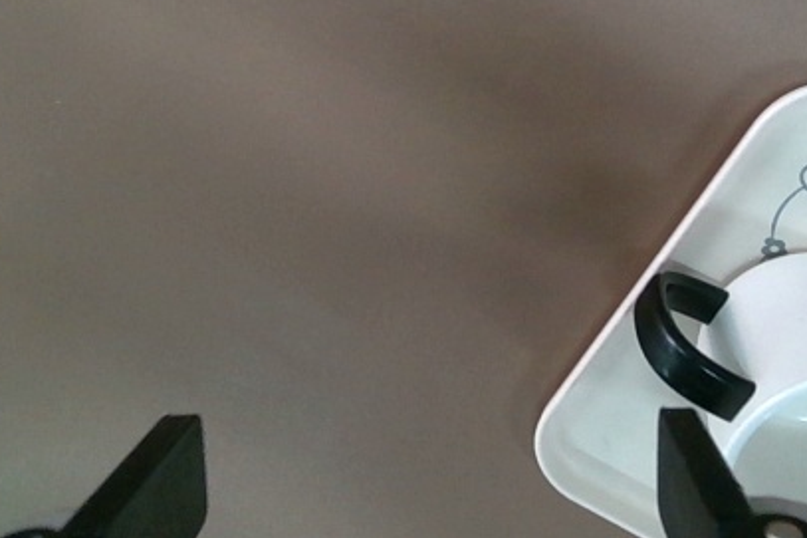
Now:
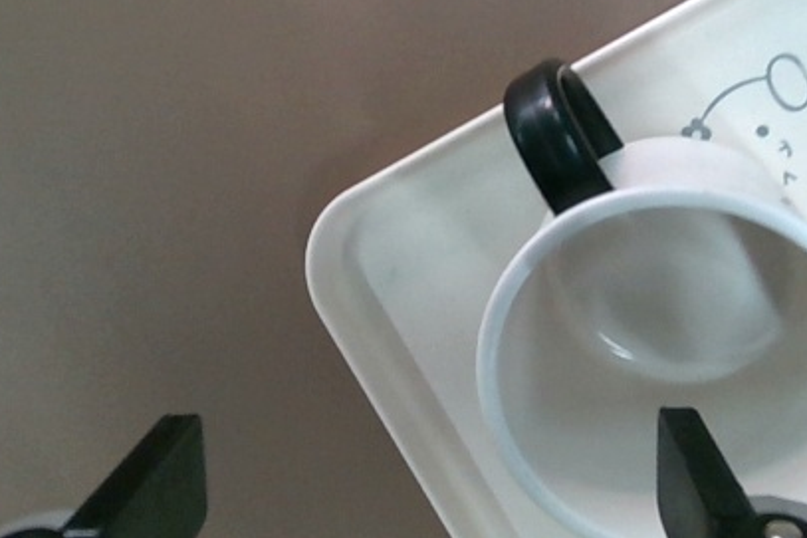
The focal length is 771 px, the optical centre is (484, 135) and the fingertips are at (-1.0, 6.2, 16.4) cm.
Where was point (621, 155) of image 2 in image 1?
[733, 307]
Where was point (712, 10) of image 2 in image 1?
[740, 164]
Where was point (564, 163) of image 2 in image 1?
[710, 383]
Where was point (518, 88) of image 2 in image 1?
[644, 332]
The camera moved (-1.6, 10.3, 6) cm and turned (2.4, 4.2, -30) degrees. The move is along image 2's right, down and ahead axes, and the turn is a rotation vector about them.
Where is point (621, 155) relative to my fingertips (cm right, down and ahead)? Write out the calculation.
Same point in image 1: (733, 307)
Lens distortion: small
With the camera's turn undone = (733, 307) rotated by (-2.4, -4.2, 30) degrees = (551, 424)
Disparity in y = 424 - 155 = 269 px
Pixels from centre = 424 - 135 = 289 px
Depth = (focal length × move down - pixels from centre × move ahead) / disparity = (771 × 10.3 - 289 × 6) / 269 = (7941.3 - 1734) / 269 = 6207.3 / 269 = 23.1 cm
Right of the camera = (x - centre x) × depth / focal length = (621 - 484) × 23.1 / 771 = 4.1 cm
Down from the camera = (y - centre y) × depth / focal length = (155 - 135) × 23.1 / 771 = 0.6 cm
Offset = (right, down, depth) - fingertips = (4.1, 0.6, 23.1) - (-1.0, 6.2, 16.4) = (5.1, -5.6, 6.7) cm
Between the fingers? no
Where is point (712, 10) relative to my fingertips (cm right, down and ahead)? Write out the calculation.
Same point in image 1: (740, 164)
Lens distortion: small
With the camera's turn undone = (740, 164) rotated by (-2.4, -4.2, 30) degrees = (626, 302)
Disparity in y = 302 - 10 = 292 px
Pixels from centre = 302 - 135 = 167 px
Depth = (focal length × move down - pixels from centre × move ahead) / disparity = (771 × 10.3 - 167 × 6) / 292 = (7941.3 - 1002) / 292 = 6939.3 / 292 = 23.8 cm
Right of the camera = (x - centre x) × depth / focal length = (712 - 484) × 23.8 / 771 = 7.0 cm
Down from the camera = (y - centre y) × depth / focal length = (10 - 135) × 23.8 / 771 = -3.9 cm
Offset = (right, down, depth) - fingertips = (7.0, -3.9, 23.8) - (-1.0, 6.2, 16.4) = (8.0, -10.1, 7.4) cm
Between the fingers? no
